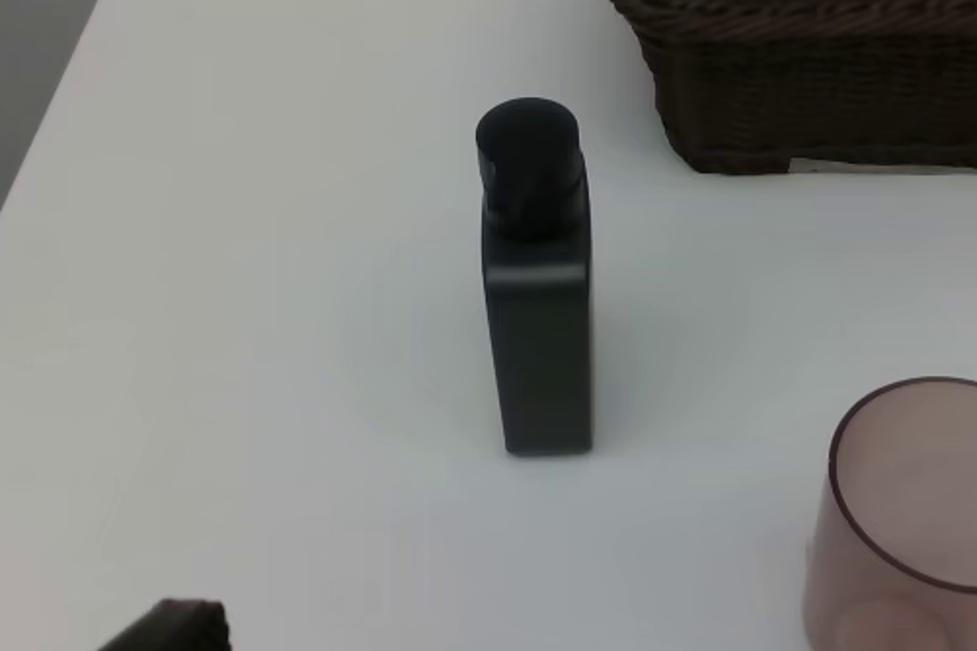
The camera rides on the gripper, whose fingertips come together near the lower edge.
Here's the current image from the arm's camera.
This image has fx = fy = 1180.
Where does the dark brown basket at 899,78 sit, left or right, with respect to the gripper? Right
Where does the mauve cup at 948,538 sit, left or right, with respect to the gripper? Right
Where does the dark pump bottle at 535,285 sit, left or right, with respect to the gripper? Left
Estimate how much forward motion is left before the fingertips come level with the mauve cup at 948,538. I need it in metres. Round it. About 0.21 metres
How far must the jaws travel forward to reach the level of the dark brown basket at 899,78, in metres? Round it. About 0.38 metres
